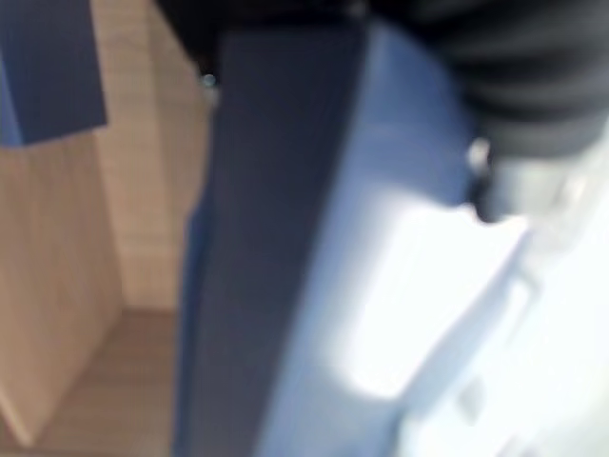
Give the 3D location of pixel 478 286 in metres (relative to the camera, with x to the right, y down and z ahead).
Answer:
(0.057, 0.014, 0.102)

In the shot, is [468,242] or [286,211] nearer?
[286,211]

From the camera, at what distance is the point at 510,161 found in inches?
2.70

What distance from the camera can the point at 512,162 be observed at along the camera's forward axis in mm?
69

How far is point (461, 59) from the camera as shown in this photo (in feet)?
0.17

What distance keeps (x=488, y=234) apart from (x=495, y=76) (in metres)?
0.05

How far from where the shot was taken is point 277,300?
0.07m

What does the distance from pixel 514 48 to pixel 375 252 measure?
4.3cm

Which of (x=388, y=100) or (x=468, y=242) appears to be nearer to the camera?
(x=388, y=100)

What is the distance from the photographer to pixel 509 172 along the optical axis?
2.81 inches

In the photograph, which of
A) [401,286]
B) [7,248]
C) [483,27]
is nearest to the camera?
[483,27]

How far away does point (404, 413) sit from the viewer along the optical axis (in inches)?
4.82

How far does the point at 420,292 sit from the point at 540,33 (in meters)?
0.06

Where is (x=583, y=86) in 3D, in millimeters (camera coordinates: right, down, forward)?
(46, -27, 50)

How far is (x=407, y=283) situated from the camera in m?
0.08

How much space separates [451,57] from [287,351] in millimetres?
69

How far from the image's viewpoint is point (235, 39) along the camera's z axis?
0.06m

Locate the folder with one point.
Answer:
(286,248)
